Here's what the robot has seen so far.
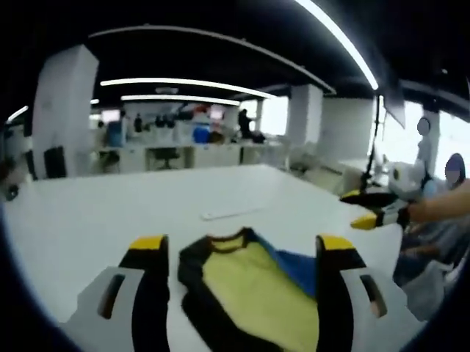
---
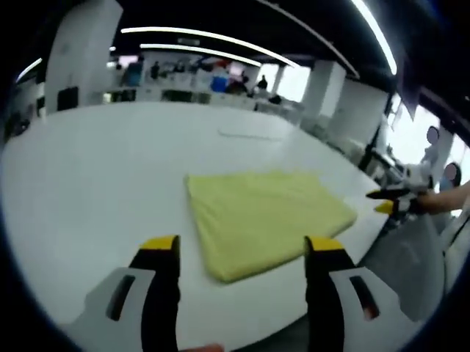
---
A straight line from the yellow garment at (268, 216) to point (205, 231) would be 0.12 metres long.
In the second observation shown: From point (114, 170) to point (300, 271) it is 0.40 metres.
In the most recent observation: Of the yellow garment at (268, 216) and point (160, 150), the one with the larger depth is point (160, 150).
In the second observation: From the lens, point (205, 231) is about 0.21 metres away.
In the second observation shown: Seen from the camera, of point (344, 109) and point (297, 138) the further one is point (344, 109).
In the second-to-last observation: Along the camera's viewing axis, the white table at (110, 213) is 0.42 metres out.
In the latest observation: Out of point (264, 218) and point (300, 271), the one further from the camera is point (264, 218).
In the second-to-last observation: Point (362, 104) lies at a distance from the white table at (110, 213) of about 5.80 metres.
